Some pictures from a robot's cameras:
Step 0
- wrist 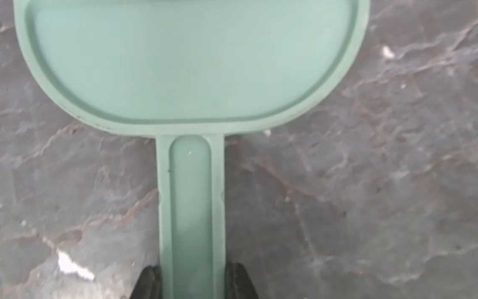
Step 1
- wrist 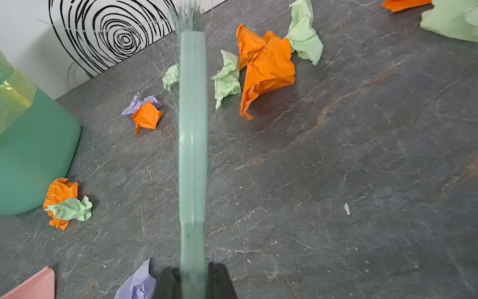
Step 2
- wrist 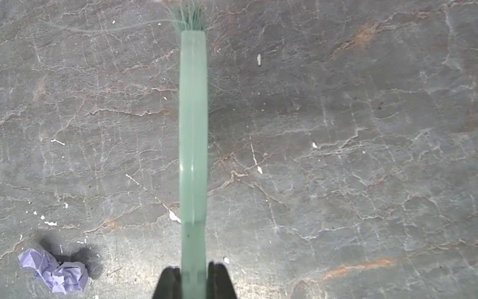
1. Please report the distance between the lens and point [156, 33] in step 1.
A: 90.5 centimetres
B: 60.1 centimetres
B: 60.1 centimetres
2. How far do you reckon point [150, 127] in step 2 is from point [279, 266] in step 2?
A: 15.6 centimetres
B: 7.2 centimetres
A: 15.6 centimetres
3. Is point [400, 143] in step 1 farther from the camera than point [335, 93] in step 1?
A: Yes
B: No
B: No
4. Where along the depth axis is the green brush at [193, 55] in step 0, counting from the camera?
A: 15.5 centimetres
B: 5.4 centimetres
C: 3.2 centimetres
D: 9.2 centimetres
D: 9.2 centimetres
